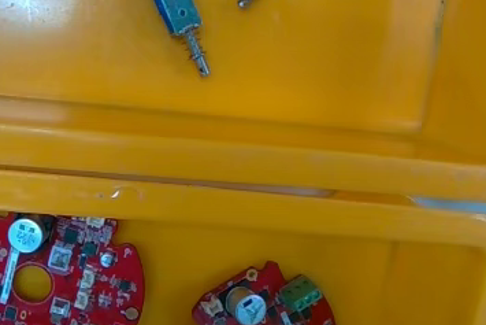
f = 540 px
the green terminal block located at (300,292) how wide Roughly 0.018 meters
